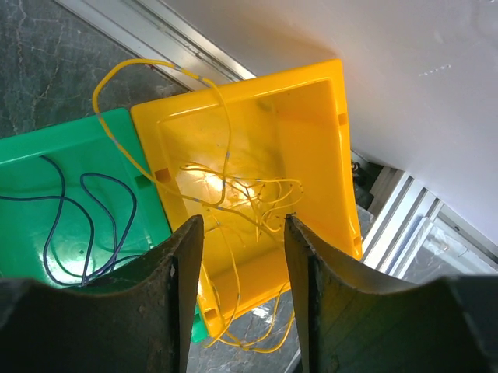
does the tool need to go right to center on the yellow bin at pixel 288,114 Yes
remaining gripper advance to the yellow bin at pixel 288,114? 10.5 cm
